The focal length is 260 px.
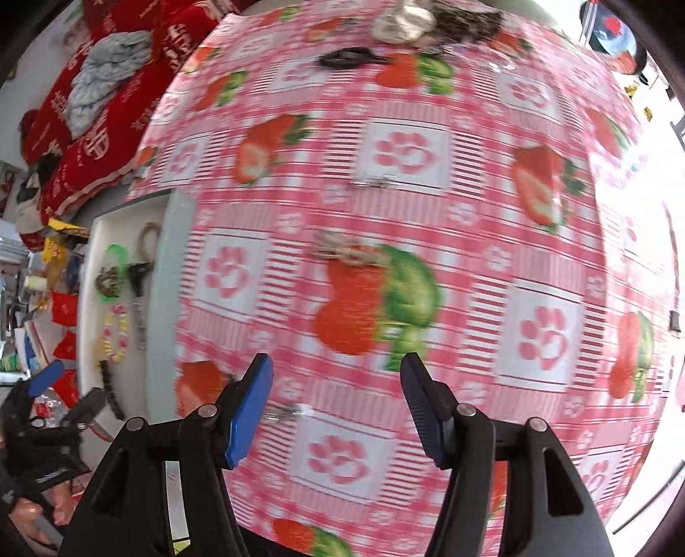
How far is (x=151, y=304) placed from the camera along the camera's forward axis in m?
0.187

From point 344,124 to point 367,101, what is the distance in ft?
0.121

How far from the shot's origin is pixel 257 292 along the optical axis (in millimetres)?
200

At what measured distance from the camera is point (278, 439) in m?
0.184

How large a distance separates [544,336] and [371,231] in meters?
0.150

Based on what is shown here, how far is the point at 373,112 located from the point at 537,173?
5.98 inches

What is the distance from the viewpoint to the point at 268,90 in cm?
23.3

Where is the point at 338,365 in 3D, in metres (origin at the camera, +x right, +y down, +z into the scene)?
(0.002, 0.050, 0.178)

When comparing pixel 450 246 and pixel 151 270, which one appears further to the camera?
pixel 151 270

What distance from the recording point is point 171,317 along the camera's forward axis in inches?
8.31

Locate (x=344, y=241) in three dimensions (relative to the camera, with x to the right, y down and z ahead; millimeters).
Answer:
(7, -37, 187)

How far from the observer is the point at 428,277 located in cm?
16.9

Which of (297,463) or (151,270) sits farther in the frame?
(151,270)

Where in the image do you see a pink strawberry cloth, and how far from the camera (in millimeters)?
[385, 206], 183 millimeters

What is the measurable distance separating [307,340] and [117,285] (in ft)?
0.800

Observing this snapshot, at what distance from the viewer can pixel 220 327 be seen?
20.6cm

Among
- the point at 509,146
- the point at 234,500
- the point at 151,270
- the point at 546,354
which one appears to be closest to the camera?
the point at 546,354

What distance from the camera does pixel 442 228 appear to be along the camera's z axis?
17.0 centimetres
